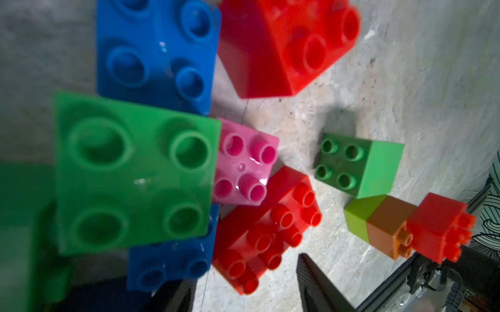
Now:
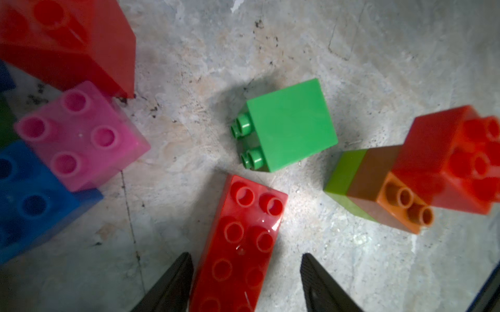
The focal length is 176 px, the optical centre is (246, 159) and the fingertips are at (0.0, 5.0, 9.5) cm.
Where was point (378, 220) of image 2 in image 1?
[371, 242]
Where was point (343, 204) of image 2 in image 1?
[349, 222]
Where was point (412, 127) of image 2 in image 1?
[426, 198]
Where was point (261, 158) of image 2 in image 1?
[354, 185]
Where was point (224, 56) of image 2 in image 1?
[343, 75]
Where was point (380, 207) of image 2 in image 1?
[389, 239]
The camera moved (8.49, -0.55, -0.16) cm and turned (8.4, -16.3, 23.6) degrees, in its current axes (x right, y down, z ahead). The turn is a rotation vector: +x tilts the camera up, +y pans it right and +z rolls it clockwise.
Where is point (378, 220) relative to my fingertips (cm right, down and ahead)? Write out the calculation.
In image 1: (371, 242)
Lens distortion: small
Without the rotation = (371, 242) rotated by (-8.4, 16.3, -23.6) degrees = (529, 215)
Shift in x = 529 - 378 = 151 px
Pixels from centre = 529 - 246 = 283 px
Depth = (focal length * move right - pixels from centre * move ahead) / shift = (176 * 8.49 - 283 * (-0.16)) / 151 = (1494.24 - (-45.28)) / 151 = 1539.52 / 151 = 10.2 cm
Right of the camera ~ 7.7 cm
Down from the camera ~ 3.3 cm
Offset = (right, down, depth) - fingertips = (7.7, 3.3, 10.2) - (0.0, 5.0, 9.5) = (7.7, -1.7, 0.7) cm
If I closed now, would that point be between the fingertips? no
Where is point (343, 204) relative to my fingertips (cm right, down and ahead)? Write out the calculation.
In image 1: (349, 222)
Lens distortion: small
Without the rotation = (349, 222) rotated by (-8.4, 16.3, -23.6) degrees = (472, 198)
Shift in x = 472 - 343 = 129 px
Pixels from centre = 472 - 246 = 226 px
Depth = (focal length * move right - pixels from centre * move ahead) / shift = (176 * 8.49 - 226 * (-0.16)) / 129 = (1494.24 - (-36.16)) / 129 = 1530.4 / 129 = 11.9 cm
Right of the camera = (x - centre x) * depth / focal length = (343 - 246) * 11.9 / 176 = 6.6 cm
Down from the camera = (y - centre y) * depth / focal length = (204 - 159) * 11.9 / 176 = 3.0 cm
Offset = (right, down, depth) - fingertips = (6.6, 3.0, 11.9) - (0.0, 5.0, 9.5) = (6.6, -2.0, 2.4) cm
If I closed now, would that point be between the fingertips? no
